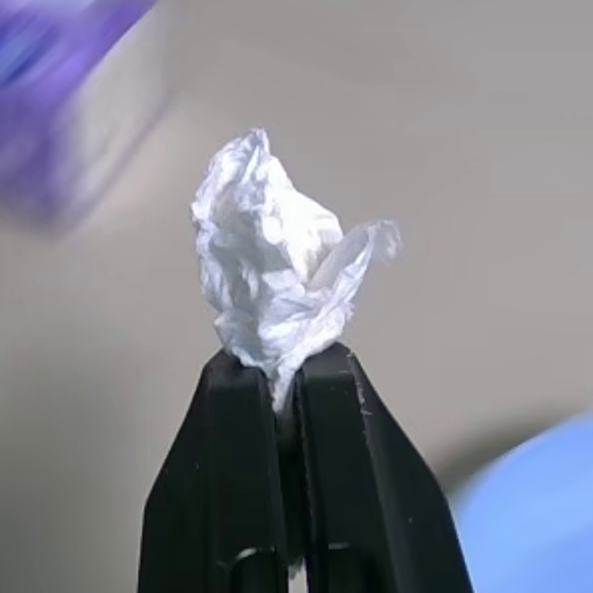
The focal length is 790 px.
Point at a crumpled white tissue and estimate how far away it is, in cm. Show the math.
Position in the image: (281, 261)
Edges: (192, 215), (344, 324)
Apparent size = √((344 − 192)² + (324 − 215)²) = 187 px
Actual size ≈ 2.8 cm
Depth = focal length × actual size ÷ apparent size = 790 × 2.8 ÷ 187 = 11.8 cm
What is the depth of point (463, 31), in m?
0.469
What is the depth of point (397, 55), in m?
0.444
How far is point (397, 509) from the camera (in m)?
0.087
